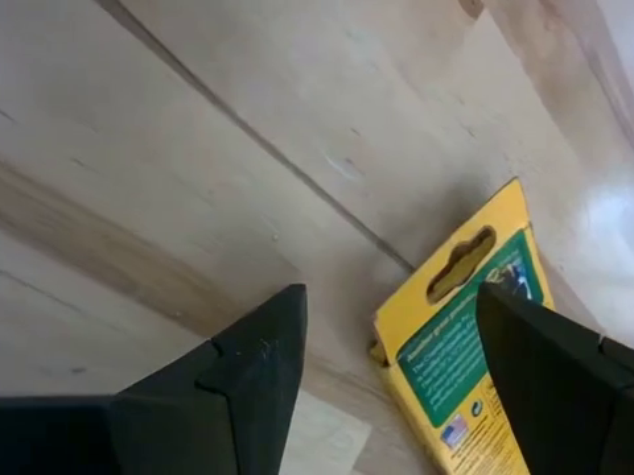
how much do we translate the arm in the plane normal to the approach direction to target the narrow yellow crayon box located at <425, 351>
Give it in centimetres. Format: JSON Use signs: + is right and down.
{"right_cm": 1.0, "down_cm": 2.7}
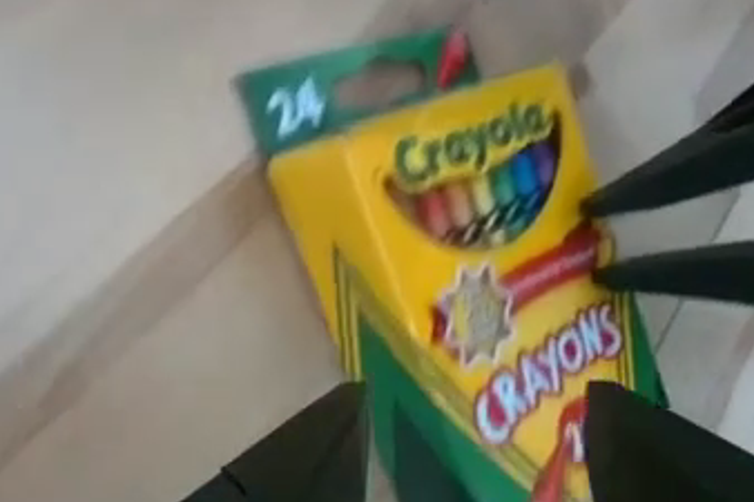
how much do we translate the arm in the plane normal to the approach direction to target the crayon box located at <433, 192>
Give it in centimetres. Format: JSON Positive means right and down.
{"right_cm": -0.7, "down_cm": -2.1}
